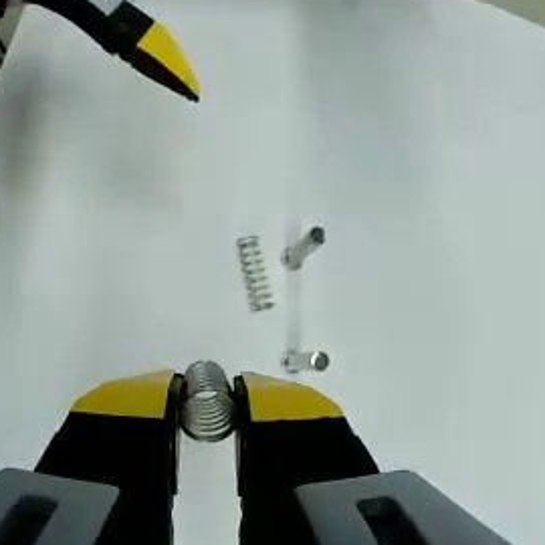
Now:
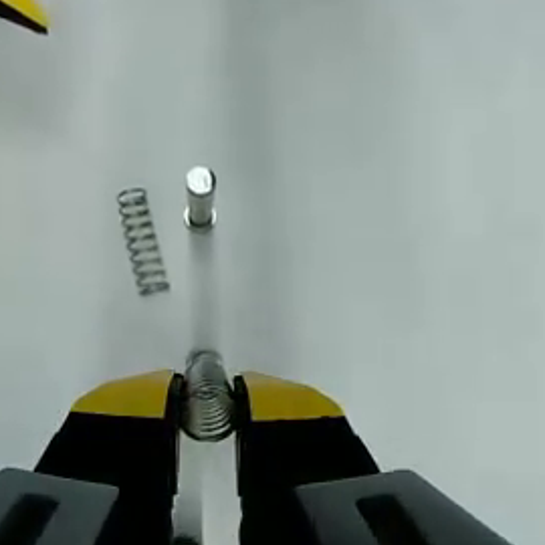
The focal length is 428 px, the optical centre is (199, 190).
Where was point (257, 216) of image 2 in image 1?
[330, 261]
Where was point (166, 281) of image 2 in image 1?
[268, 304]
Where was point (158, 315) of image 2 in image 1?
[261, 328]
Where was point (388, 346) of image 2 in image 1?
[414, 355]
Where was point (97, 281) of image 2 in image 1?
[217, 302]
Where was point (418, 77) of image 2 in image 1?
[441, 163]
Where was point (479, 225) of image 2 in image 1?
[477, 274]
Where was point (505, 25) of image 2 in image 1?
[507, 119]
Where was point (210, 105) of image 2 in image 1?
[298, 177]
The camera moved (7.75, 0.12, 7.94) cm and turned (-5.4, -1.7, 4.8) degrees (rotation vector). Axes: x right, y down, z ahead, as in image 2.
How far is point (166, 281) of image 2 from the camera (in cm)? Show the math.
Match in image 1: (268, 304)
Lens distortion: small
Corrected for the turn = (268, 304) rotated by (5.4, 1.7, -4.8) degrees = (287, 256)
Disparity in x = 287 - 166 = 121 px
Pixels from centre = 287 - 199 = 88 px
Depth = (focal length * move right - pixels from centre * move ahead) / disparity = (428 * 7.75 - 88 * 7.94) / 121 = (3317 - 698.72) / 121 = 2618.28 / 121 = 21.6 cm
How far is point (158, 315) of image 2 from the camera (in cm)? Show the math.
Match in image 1: (261, 328)
Lens distortion: too large to triangulate
Estimated depth ~ 20.6 cm
